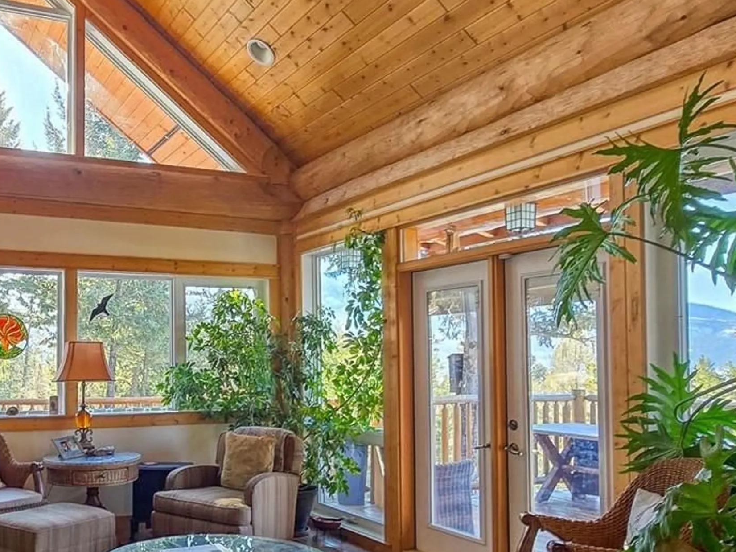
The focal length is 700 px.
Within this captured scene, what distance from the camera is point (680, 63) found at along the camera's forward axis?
346 centimetres

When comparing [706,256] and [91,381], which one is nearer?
[706,256]

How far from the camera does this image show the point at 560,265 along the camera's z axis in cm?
298

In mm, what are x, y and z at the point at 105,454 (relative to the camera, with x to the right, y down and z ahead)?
(-1824, 1238, 4469)

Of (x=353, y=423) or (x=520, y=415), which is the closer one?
(x=520, y=415)

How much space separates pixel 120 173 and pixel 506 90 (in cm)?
285

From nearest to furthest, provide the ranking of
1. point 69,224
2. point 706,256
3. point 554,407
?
point 706,256 → point 554,407 → point 69,224

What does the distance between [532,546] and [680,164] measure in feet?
5.63

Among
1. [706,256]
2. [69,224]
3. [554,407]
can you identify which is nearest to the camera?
[706,256]

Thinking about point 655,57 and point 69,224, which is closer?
point 655,57

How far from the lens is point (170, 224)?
556cm

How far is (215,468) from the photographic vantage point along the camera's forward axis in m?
4.72

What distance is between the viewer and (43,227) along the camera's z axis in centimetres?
494

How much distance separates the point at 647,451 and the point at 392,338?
248 centimetres

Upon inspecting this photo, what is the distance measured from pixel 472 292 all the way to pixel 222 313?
1950 millimetres

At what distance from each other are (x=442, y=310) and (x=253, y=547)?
87.9 inches

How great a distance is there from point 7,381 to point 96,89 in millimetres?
2421

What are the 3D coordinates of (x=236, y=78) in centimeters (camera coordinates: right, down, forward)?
(-107, -151, 544)

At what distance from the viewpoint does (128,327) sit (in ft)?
17.4

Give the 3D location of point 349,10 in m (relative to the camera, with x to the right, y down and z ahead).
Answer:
(-0.17, -1.53, 4.32)

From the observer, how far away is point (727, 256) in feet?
9.01

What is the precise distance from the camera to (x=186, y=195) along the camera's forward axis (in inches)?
218

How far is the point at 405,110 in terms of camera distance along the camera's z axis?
4.86m
